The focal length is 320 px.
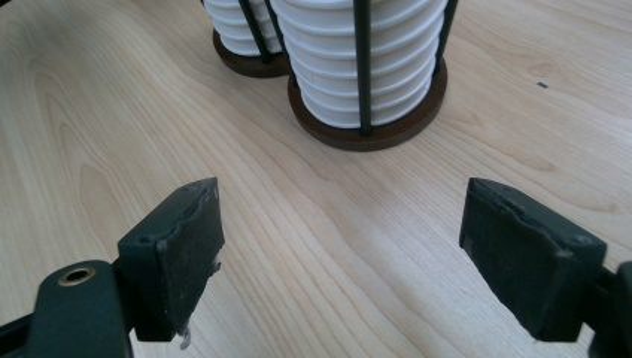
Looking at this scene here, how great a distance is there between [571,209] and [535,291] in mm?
133

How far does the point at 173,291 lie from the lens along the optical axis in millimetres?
67

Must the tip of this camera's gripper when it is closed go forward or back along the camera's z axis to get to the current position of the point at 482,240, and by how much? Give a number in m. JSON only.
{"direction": "back", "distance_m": 0.026}

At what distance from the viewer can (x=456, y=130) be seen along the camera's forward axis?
7.93 inches

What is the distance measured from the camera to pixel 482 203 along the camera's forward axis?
3.35 inches

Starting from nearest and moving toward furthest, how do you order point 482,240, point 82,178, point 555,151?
point 482,240 → point 555,151 → point 82,178

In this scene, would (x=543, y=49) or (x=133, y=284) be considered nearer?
(x=133, y=284)

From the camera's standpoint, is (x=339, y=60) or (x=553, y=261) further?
(x=339, y=60)

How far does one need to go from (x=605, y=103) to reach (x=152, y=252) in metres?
0.248

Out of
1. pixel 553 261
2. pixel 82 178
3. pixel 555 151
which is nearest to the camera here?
pixel 553 261

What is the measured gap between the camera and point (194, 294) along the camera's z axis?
77 mm

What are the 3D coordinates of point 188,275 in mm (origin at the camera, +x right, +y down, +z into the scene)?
(-29, 22, 74)

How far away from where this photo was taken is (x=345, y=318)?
0.166m

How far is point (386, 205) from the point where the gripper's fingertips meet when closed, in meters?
0.083

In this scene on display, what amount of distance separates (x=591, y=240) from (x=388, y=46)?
11.2cm

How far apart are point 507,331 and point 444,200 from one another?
7.0 cm

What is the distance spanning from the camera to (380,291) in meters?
0.168

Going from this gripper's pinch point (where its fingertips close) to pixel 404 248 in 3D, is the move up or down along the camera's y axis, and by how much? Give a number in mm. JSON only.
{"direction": "down", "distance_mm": 29}

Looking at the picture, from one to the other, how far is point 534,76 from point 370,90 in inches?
4.94

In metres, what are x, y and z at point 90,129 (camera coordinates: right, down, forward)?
(-0.186, -0.042, 0.266)

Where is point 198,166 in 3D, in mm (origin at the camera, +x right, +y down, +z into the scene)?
(-81, -9, 227)

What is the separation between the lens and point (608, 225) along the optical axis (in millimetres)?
161

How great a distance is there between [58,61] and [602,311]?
16.76 inches

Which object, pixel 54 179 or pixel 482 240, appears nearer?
pixel 482 240

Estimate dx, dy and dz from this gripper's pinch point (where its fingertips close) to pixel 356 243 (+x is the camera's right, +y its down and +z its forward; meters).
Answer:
(0.015, 0.028, 0.069)

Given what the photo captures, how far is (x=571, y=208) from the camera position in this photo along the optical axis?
0.551 ft

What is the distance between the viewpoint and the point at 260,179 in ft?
0.699
